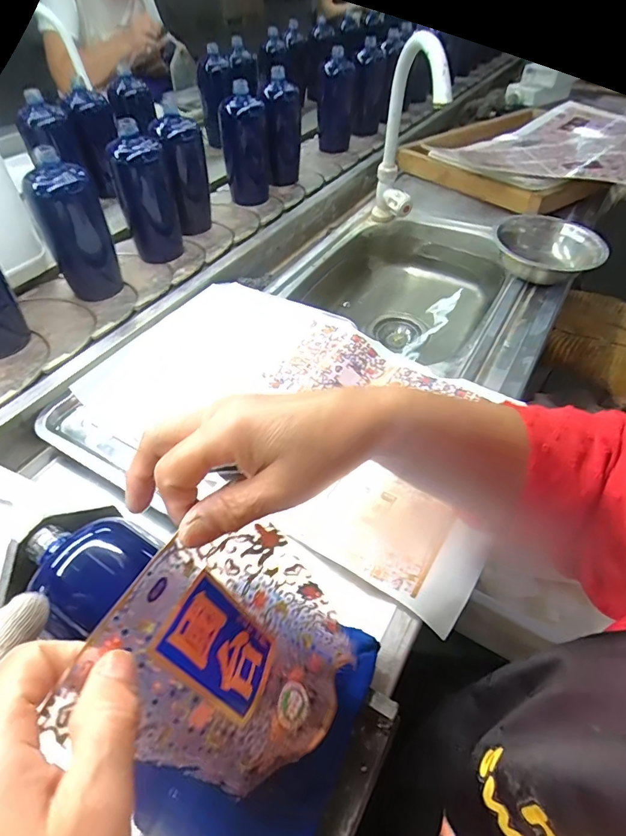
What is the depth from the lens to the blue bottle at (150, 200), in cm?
69.2
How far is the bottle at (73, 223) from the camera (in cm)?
61.8
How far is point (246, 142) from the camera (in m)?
0.82
